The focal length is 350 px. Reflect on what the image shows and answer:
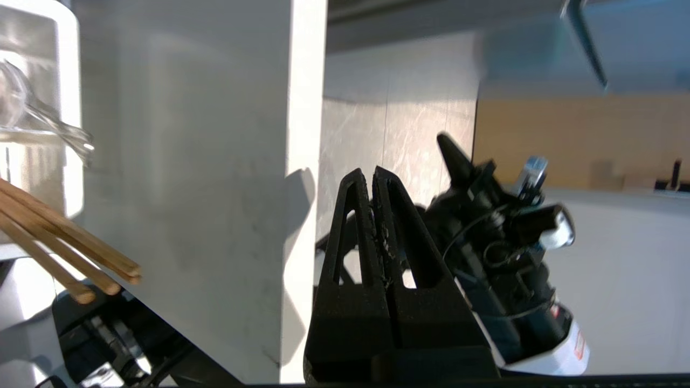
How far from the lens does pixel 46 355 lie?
1.590 ft

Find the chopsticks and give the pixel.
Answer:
(70, 258)

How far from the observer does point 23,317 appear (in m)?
0.462

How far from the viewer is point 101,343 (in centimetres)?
56.8

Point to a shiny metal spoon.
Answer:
(68, 133)

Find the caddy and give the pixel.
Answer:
[68, 178]

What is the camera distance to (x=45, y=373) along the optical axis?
48.6 centimetres

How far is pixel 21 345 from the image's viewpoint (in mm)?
465

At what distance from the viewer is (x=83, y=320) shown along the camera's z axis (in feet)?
1.788

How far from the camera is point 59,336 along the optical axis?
51.1 cm
